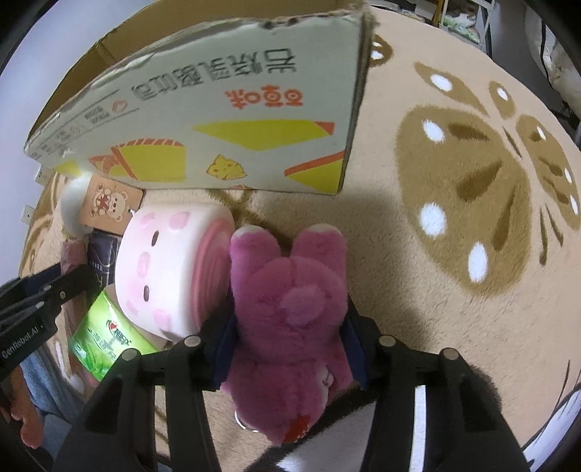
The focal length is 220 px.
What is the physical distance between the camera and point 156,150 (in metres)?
0.093

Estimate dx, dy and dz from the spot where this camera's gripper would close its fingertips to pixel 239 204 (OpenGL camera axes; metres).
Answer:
(-0.034, 0.060, -0.013)

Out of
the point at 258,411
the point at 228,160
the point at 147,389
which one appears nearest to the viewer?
the point at 147,389

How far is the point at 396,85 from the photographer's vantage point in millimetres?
147

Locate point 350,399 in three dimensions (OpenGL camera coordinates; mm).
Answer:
(36, -96, -107)

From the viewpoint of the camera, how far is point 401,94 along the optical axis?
14.4 centimetres

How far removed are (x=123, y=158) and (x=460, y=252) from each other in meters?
0.218

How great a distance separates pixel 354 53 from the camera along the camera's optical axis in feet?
0.132

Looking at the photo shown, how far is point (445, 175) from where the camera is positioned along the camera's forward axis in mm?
126

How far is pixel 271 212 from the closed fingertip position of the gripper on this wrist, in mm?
56

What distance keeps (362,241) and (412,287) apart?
0.042 meters

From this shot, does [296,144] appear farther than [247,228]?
No

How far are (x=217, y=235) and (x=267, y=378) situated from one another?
0.230 feet

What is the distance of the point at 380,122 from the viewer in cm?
14.0

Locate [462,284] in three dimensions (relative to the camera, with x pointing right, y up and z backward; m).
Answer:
(0.111, -0.028, -0.111)

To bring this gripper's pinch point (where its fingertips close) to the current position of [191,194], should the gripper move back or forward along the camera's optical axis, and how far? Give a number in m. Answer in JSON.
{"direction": "forward", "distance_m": 0.019}

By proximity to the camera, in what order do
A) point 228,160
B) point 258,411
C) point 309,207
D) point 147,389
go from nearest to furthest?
point 147,389 → point 258,411 → point 228,160 → point 309,207

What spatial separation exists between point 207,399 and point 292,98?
17.1 cm

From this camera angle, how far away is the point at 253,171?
115 millimetres

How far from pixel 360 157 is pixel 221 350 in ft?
0.447

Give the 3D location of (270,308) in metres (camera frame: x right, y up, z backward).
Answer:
(-0.008, -0.027, -0.086)

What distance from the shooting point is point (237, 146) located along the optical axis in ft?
0.297

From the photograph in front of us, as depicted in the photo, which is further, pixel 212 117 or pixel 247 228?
pixel 247 228

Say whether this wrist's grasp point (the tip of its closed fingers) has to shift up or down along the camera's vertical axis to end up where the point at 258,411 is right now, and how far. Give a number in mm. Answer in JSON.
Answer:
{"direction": "down", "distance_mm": 37}

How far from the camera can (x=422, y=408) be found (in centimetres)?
9.5

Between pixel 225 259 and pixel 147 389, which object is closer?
pixel 147 389

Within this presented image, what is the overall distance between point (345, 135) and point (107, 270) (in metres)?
0.176
